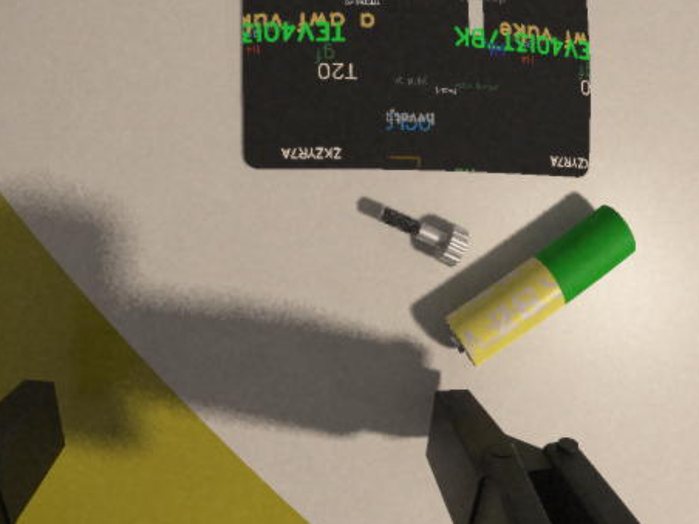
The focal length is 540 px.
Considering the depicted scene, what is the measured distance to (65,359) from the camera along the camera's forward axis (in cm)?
13.0

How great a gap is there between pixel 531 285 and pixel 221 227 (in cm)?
7.4

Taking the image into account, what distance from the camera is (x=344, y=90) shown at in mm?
119

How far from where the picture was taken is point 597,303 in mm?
136

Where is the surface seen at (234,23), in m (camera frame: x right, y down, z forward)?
(-0.026, -0.056, 0.114)

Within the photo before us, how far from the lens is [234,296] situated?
0.422ft

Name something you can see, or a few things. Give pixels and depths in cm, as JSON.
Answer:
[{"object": "battery", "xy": [542, 285], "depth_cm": 11.9}, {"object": "card", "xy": [413, 62], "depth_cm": 11.8}, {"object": "bolt", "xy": [444, 241], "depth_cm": 12.2}]

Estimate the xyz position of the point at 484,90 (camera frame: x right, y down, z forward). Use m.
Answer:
(0.033, -0.041, 0.121)

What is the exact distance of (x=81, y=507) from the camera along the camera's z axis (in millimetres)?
141

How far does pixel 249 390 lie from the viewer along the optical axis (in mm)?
134

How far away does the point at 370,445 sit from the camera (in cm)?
14.0

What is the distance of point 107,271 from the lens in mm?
125
